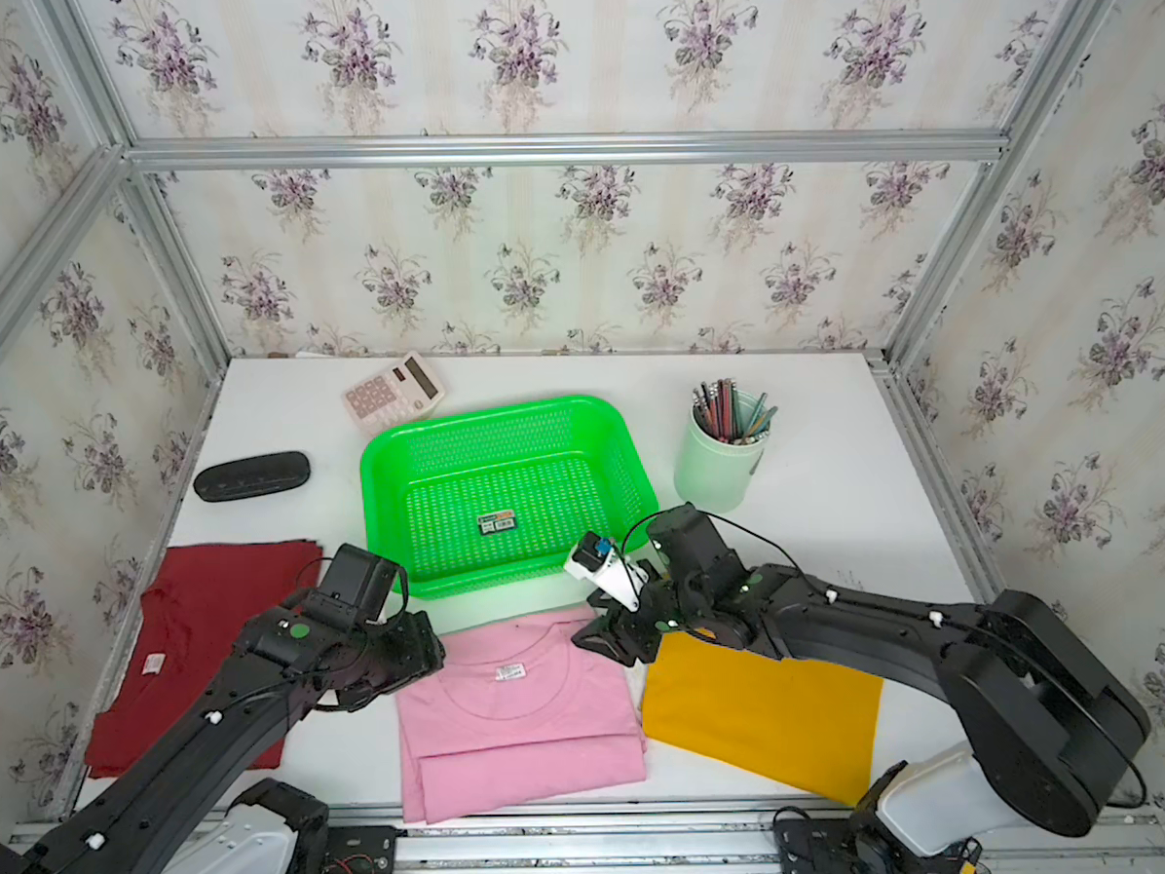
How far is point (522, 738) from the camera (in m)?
0.821
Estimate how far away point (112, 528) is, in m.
0.977
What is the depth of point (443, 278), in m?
1.157
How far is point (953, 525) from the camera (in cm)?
104.0
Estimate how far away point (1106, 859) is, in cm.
75.4
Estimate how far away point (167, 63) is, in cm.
89.9
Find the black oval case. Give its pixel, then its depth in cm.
(256, 474), 103.7 cm
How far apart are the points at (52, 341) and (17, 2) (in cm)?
37.5
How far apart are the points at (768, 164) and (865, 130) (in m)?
0.131
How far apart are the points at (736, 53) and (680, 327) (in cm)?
45.3
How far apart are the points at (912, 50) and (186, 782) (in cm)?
108.7
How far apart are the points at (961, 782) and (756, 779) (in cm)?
31.2
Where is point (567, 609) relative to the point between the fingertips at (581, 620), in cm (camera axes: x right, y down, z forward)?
-1.3, 0.5, 6.8
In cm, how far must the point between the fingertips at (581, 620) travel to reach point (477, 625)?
14.4
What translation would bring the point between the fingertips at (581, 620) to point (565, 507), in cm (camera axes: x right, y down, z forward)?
-1.2, -11.5, 17.8
